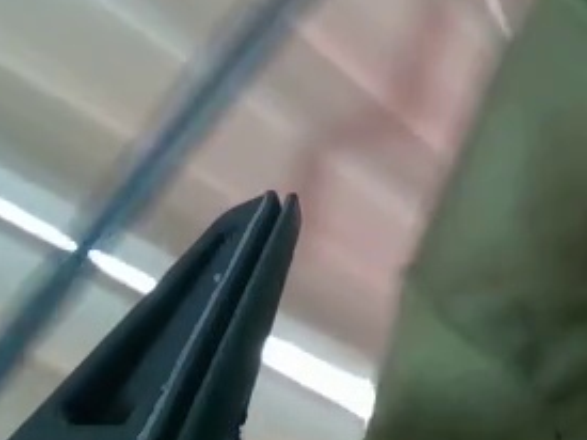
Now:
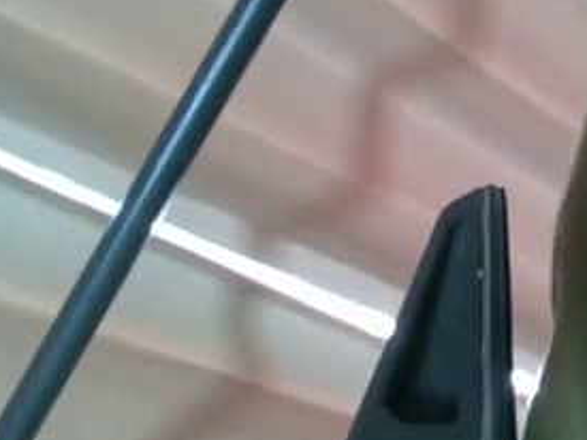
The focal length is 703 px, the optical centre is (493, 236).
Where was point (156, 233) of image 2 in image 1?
[93, 264]
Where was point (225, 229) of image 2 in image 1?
[160, 265]
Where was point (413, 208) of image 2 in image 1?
[341, 258]
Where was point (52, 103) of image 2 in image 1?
[8, 134]
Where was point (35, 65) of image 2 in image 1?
out of view
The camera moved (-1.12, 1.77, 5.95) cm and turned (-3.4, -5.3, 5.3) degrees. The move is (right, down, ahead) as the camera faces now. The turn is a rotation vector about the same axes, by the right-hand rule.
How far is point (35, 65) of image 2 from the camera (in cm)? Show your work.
Same point in image 1: out of view, so can't triangulate
Estimated depth: about 49.2 cm
